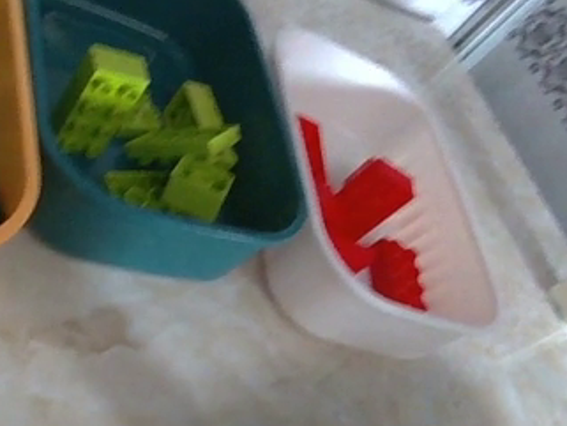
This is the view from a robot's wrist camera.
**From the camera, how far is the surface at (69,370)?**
about 32.0 centimeters

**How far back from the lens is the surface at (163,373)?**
about 35.4 centimeters

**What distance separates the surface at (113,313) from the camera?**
about 35.7 centimeters

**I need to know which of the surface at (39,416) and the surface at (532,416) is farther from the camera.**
the surface at (532,416)

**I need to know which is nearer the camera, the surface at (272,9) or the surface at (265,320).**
the surface at (265,320)

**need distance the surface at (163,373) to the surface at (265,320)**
about 9.0 centimeters

